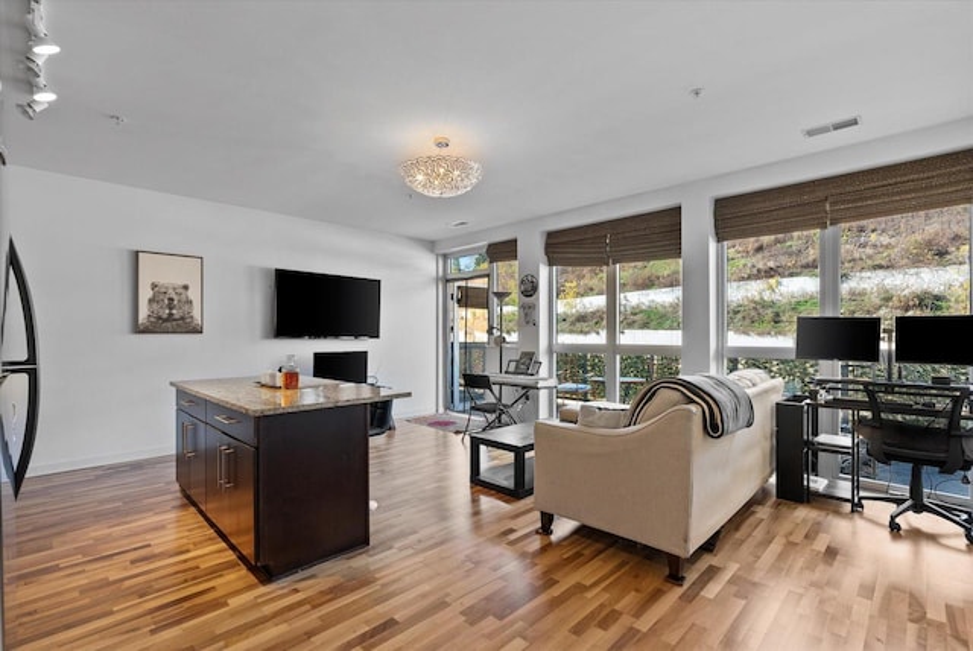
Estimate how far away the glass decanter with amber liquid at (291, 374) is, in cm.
303.9
